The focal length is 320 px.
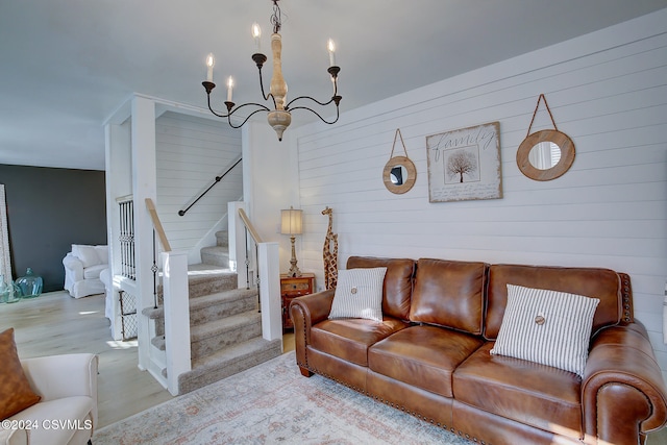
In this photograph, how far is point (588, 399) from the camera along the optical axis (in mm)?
1477

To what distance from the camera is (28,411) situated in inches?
63.2

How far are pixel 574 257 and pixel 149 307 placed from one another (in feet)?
12.0

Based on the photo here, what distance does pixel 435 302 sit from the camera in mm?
2605

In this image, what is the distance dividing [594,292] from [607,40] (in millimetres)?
1722

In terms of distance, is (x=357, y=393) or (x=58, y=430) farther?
(x=357, y=393)

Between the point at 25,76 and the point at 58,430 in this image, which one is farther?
the point at 25,76

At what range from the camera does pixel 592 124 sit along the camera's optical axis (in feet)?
7.41

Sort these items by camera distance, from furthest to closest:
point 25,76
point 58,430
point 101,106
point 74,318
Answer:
point 74,318, point 101,106, point 25,76, point 58,430

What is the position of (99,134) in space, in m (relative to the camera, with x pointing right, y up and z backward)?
(-3.36, 1.26, -4.57)

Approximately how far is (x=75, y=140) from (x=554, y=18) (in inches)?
234

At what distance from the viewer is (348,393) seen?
252 centimetres

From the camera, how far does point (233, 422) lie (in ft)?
7.16

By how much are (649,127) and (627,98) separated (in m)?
0.24

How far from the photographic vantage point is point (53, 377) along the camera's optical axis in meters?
1.78

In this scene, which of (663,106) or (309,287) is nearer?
(663,106)

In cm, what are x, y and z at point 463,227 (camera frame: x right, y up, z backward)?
(118, -5, -290)

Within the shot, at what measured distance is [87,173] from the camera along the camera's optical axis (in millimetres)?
7250

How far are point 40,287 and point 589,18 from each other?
9008 mm

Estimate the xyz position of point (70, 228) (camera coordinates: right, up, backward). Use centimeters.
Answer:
(-575, -14, -696)

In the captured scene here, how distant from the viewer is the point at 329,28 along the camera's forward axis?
210cm

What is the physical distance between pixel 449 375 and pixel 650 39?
2.51m

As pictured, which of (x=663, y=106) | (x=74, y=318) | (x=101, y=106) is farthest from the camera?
(x=74, y=318)
